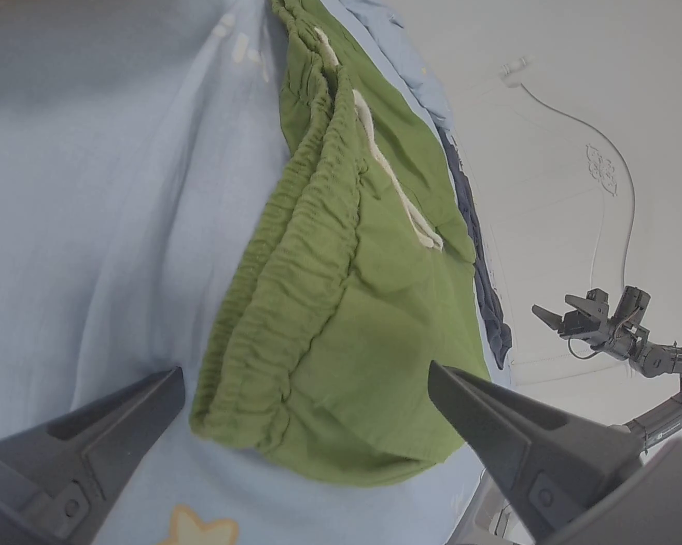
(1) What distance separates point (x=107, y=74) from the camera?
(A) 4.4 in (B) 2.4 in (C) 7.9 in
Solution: B
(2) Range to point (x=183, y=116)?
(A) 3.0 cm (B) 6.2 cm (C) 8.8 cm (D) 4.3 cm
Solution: C
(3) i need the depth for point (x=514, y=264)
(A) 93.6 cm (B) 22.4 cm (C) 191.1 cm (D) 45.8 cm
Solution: A
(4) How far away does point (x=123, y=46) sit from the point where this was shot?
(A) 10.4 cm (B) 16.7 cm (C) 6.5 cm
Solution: C
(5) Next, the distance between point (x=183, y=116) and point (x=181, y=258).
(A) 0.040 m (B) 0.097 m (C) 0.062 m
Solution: C
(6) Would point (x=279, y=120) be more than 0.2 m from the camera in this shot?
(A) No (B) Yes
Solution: A
